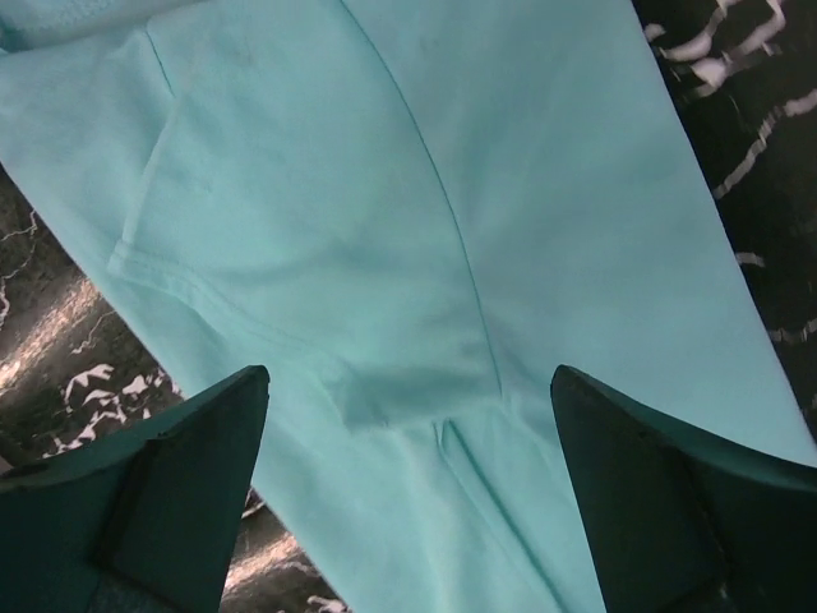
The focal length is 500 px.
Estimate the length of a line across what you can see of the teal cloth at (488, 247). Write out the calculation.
Real size ≈ 22.9 cm
Edges: (175, 378), (695, 162)
Apparent size = √((695 − 175)² + (378 − 162)²) = 563 px
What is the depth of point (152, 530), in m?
0.09
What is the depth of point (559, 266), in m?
0.18
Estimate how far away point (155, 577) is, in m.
0.09
